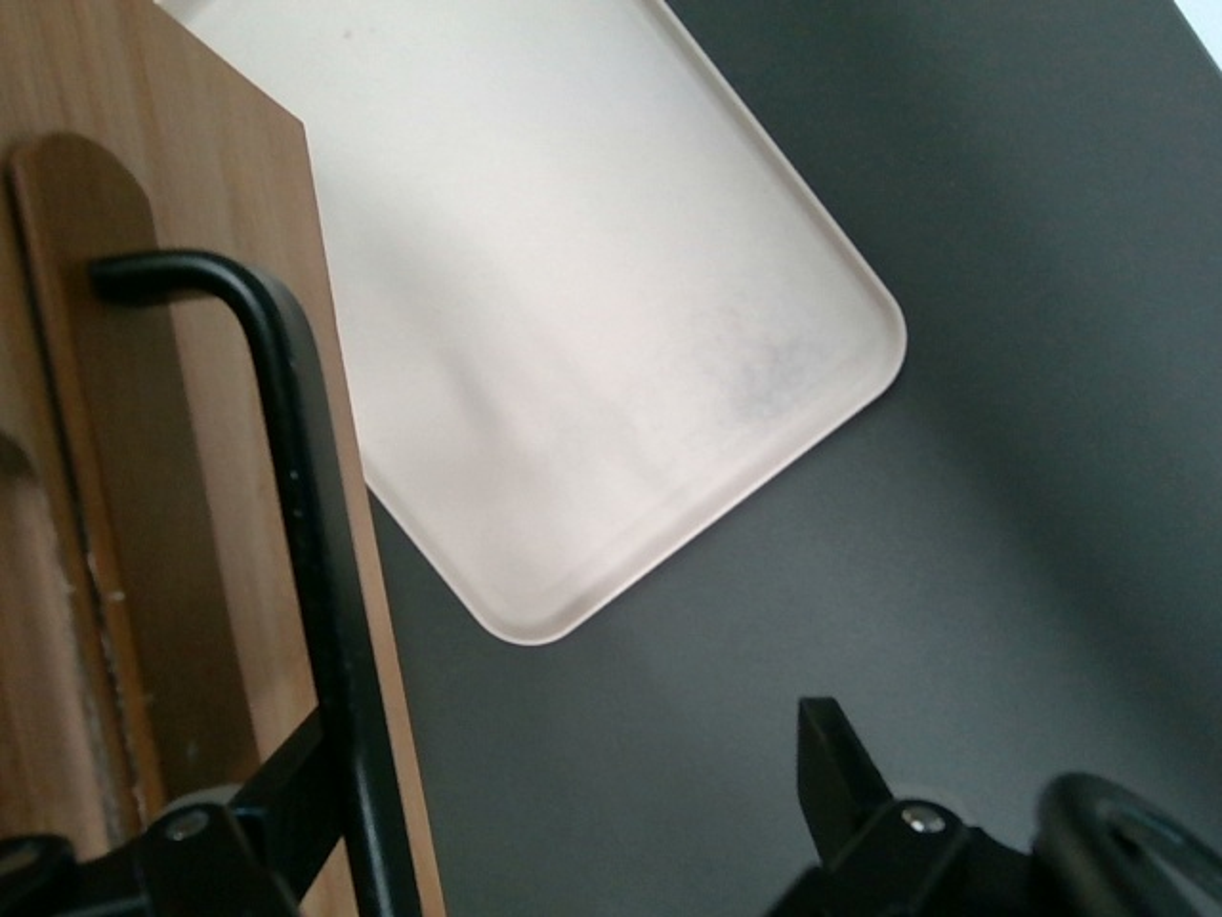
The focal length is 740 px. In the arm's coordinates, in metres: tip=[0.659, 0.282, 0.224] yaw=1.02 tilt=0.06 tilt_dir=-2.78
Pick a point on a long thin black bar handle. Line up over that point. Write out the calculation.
Long thin black bar handle: pixel (149, 277)
Spot straight below the gripper: (625, 518)
Offset right in the image ≈ -0.072 m
Offset up in the image ≈ 0.088 m
Image right, in the arm's axes = (cos(yaw), sin(yaw)) = (cos(1.02), sin(1.02)) = (0.523, 0.852)
Image up, in the arm's axes = (-sin(yaw), cos(yaw)) = (-0.852, 0.523)
Move = offset right × image right + offset up × image up = -0.072 × (0.523, 0.852) + 0.088 × (-0.852, 0.523) = (-0.113, -0.015) m
Goal = tip + move = (0.659, 0.282) + (-0.113, -0.015) = (0.546, 0.267) m
Length of the move = √((-0.113)² + (-0.015)²) = 0.114 m
Lined up already (within 0.02 m)? 0.114 ≥ 0.02, so no
